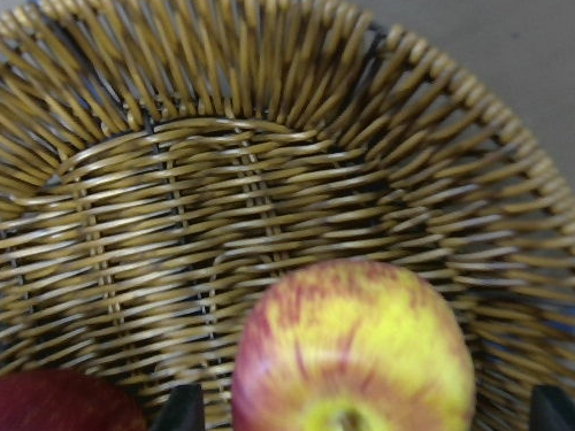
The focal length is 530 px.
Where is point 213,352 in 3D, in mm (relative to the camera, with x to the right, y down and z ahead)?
(-26, 48, 187)

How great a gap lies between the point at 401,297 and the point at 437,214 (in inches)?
2.12

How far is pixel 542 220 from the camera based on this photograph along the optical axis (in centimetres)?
15.5

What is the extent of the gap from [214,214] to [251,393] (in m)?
0.072

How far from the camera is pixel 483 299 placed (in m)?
0.172

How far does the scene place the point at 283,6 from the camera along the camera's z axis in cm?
14.5

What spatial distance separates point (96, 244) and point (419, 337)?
0.384ft

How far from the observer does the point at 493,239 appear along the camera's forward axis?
6.48 inches

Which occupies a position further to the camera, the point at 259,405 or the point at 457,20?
the point at 457,20

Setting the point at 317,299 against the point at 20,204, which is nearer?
the point at 317,299

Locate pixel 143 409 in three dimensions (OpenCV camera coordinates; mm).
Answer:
(-49, 66, 182)

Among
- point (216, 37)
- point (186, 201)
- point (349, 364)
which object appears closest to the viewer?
point (349, 364)

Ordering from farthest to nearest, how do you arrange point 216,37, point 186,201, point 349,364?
point 186,201 > point 216,37 > point 349,364

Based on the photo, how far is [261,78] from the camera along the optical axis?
16.4 cm

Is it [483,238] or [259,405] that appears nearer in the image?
[259,405]

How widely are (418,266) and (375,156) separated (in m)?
0.040

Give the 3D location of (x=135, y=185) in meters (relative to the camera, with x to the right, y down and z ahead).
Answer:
(-0.050, -0.010, 0.180)

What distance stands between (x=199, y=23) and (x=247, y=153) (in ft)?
0.138

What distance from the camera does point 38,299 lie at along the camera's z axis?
0.626ft

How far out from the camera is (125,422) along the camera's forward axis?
161 mm

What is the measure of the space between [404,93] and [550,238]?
6.3 cm

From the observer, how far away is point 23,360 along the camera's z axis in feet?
0.617

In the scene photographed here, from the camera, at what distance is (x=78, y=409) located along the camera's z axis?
15.2 cm
